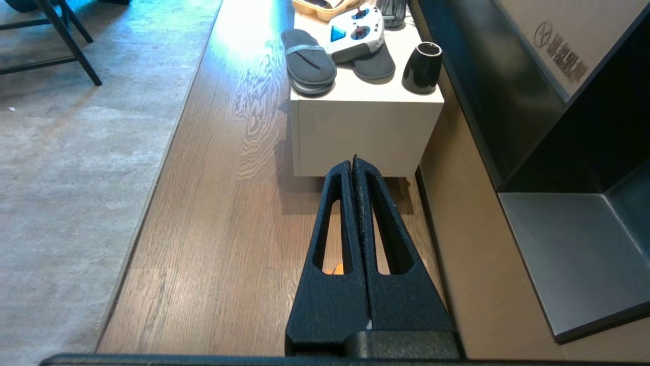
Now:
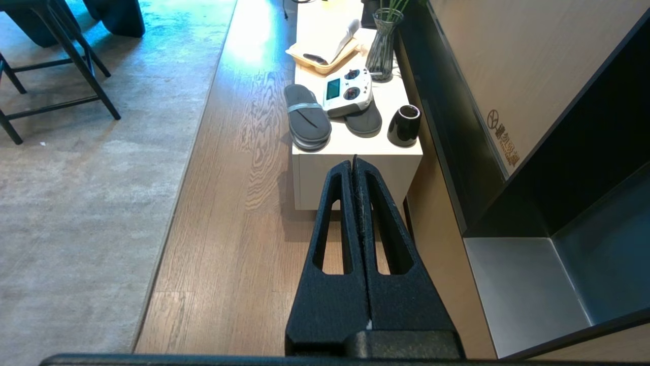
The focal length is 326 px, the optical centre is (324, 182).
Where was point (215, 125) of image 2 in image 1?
[206, 92]
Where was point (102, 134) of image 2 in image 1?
[80, 100]
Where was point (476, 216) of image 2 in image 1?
[516, 164]
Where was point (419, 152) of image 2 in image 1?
[440, 100]
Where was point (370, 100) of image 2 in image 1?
[382, 42]
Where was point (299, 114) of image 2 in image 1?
[298, 56]
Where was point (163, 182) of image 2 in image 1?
[146, 150]
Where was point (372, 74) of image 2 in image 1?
[383, 17]
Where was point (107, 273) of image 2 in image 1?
[76, 247]
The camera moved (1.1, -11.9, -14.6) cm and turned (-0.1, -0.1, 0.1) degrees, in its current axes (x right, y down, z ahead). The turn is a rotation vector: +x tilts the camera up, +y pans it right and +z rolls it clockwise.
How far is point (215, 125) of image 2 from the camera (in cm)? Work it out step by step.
In image 1: (206, 92)
Lens distortion: small
Corrected for the turn = (206, 92) rotated by (0.1, 0.1, -0.1) degrees = (206, 92)
Parallax in y = 92 - 125 = -33 px
Pixels from centre = 92 - 182 = -90 px
Depth = (focal length * move down - pixels from centre * move ahead) / parallax = (326 * (-11.9) - (-90) * (-14.6)) / (-33) = (-3879.4 - 1314) / (-33) = -5193.4 / (-33) = 157.4 cm
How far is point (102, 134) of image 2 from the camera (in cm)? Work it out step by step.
In image 1: (80, 100)
Lens distortion: small
Corrected for the turn = (80, 100) rotated by (0.1, 0.1, -0.1) degrees = (81, 100)
Parallax in y = 100 - 134 = -34 px
Pixels from centre = 100 - 182 = -82 px
Depth = (focal length * move down - pixels from centre * move ahead) / parallax = (326 * (-11.9) - (-82) * (-14.6)) / (-34) = (-3879.4 - 1197.2) / (-34) = -5076.6 / (-34) = 149.3 cm
